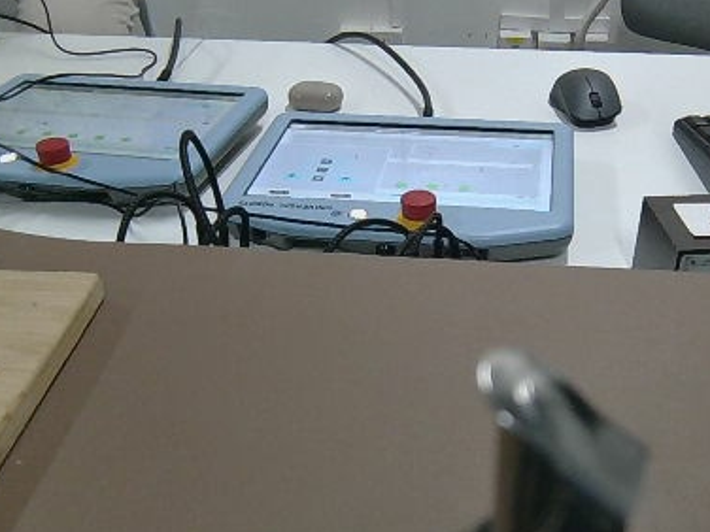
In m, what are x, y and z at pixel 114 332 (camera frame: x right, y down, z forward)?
(-0.126, 0.036, 0.470)

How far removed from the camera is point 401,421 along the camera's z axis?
402mm

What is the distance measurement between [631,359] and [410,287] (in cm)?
13.0

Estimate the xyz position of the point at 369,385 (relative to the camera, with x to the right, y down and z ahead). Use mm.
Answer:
(7, 59, 425)

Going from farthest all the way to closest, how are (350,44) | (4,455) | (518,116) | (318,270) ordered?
(350,44) > (518,116) > (318,270) > (4,455)

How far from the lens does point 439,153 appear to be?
813 mm

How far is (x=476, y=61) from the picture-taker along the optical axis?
1.095 metres

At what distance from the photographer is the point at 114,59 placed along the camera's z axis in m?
1.142

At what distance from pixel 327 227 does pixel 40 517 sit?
35.7 centimetres

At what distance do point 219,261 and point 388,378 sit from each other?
5.82 inches

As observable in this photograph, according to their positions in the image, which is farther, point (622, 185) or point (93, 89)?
point (93, 89)

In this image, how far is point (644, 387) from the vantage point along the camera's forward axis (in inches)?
16.29

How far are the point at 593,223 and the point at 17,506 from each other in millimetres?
531

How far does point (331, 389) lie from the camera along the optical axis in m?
0.423

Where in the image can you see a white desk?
(448, 68)

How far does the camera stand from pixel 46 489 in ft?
1.238

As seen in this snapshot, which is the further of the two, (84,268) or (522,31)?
(522,31)

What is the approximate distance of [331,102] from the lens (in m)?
0.969
